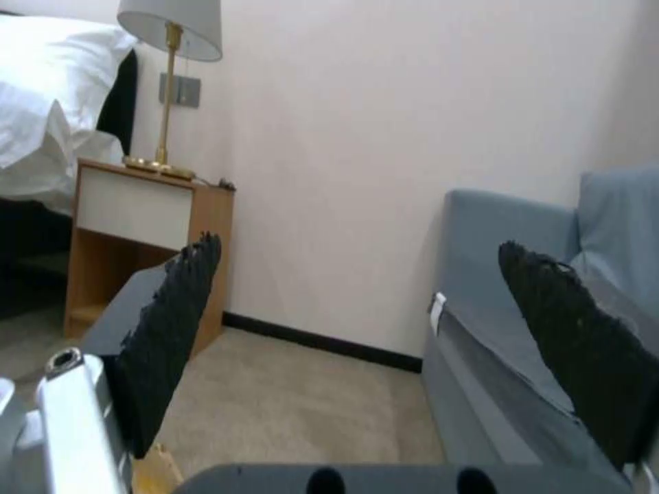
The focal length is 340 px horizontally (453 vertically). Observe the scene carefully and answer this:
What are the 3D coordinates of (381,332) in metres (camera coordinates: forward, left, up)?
(1.404, -0.212, -0.267)

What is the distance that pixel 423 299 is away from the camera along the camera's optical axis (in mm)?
1384

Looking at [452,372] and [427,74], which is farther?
[427,74]

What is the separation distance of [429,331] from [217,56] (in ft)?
3.666

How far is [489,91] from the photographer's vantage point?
132.9 centimetres

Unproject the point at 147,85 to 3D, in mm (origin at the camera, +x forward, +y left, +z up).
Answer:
(1447, 796, 529)

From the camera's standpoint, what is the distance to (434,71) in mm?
1345

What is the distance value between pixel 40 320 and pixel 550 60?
79.38 inches

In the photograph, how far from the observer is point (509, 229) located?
3.881ft

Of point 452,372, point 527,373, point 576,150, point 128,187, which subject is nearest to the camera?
point 527,373

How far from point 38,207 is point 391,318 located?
49.70 inches

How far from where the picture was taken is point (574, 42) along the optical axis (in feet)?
4.236

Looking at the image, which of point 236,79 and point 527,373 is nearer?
point 527,373

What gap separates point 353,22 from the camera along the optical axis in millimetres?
1363

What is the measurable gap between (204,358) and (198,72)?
90.3cm

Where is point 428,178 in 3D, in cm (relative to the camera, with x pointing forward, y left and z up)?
(136.4, -39.6, 21.3)

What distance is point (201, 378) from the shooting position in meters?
1.042

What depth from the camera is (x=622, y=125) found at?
1292mm

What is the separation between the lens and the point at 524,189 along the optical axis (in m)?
1.333

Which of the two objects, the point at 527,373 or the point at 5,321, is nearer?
the point at 527,373

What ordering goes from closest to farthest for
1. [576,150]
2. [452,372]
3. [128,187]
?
[452,372]
[128,187]
[576,150]

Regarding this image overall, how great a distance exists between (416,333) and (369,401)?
374 millimetres

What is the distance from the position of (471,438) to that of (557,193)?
99.7 centimetres
